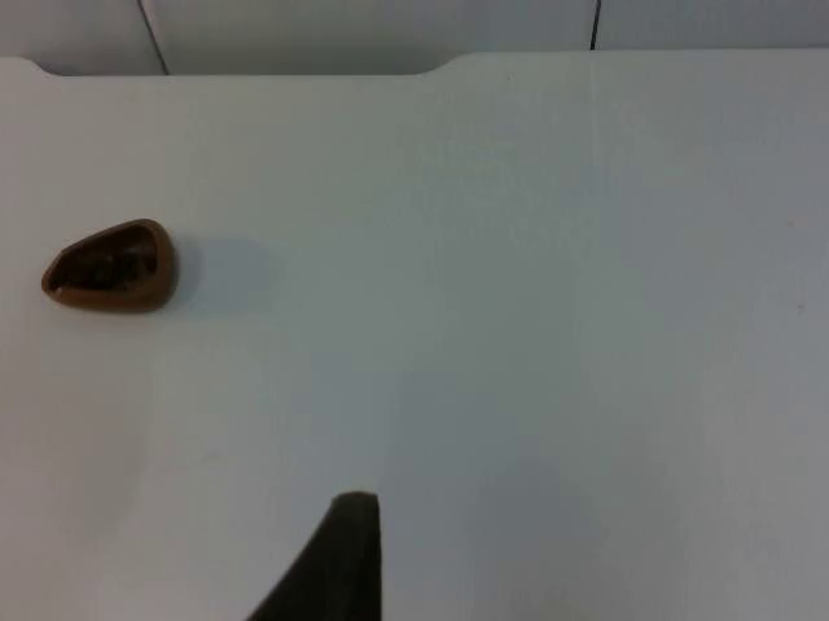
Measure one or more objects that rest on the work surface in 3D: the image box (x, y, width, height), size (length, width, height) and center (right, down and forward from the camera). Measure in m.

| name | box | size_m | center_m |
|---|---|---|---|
| brown ceramic bowl | [41, 219, 135, 93] | [0.091, 0.065, 0.031] | [-0.214, -0.027, 0.574] |

